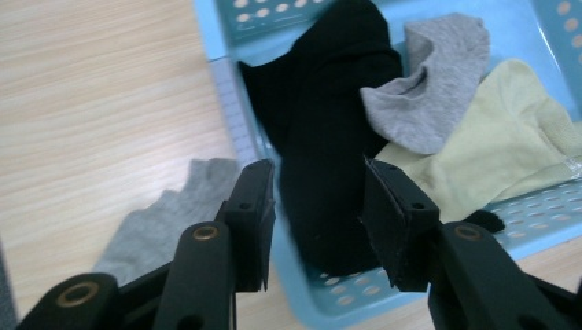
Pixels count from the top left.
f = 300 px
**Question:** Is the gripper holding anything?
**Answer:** No, nothing is clearly held between its open fingers, though they are over the black fabric at the basket.

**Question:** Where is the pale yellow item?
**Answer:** In the blue basket, next to a grey item

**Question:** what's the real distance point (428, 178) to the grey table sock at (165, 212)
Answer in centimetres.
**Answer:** 18.8

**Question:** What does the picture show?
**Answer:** A black gripper is above a light wooden surface and a blue plastic basket holding black, grey and pale yellow fabric items that look like socks, with another grey one outside the basket.

